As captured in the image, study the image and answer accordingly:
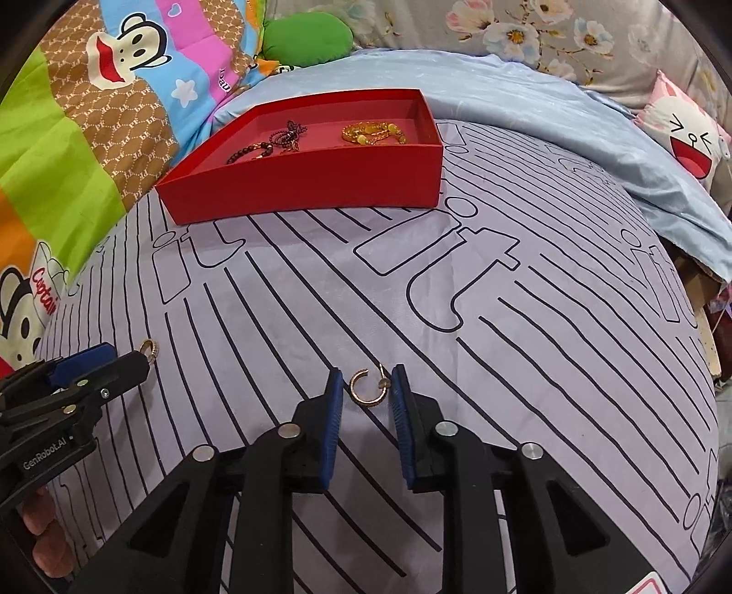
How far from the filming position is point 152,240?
0.706 feet

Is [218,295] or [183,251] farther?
[183,251]

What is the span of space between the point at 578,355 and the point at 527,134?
347mm

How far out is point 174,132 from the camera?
12.67 inches

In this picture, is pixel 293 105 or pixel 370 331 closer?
pixel 370 331

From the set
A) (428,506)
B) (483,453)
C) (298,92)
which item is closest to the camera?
(483,453)

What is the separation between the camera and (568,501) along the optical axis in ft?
0.143

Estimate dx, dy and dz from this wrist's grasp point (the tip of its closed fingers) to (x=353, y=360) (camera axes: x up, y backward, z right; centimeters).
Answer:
(1.1, -0.4, -0.8)

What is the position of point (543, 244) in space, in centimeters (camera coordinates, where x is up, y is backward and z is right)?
(4.4, -16.8, 12.3)

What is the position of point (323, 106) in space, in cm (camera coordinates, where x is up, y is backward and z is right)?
(28.1, -32.0, -6.1)

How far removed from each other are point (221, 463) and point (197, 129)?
0.546m

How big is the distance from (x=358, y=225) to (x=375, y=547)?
18.5 centimetres

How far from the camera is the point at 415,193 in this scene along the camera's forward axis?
18.4cm

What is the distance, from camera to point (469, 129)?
0.299 metres

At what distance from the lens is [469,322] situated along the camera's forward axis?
139mm

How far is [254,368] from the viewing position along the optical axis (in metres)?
0.134

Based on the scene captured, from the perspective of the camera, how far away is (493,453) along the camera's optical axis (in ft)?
0.221

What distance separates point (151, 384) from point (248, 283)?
3.56 inches

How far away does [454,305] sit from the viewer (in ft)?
0.477

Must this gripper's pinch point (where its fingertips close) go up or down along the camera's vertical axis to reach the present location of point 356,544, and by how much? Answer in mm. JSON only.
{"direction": "down", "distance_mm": 59}

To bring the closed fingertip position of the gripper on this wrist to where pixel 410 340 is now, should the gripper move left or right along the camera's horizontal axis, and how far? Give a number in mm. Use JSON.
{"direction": "right", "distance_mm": 20}

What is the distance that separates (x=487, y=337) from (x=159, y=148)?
0.500 m

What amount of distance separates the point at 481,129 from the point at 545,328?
0.303m

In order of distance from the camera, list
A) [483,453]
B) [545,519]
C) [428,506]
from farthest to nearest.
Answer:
[428,506], [483,453], [545,519]

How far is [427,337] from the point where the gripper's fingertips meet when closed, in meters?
0.036

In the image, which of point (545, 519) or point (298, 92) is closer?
point (545, 519)

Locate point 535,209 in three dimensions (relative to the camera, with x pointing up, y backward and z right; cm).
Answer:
(8.1, -19.3, 13.8)
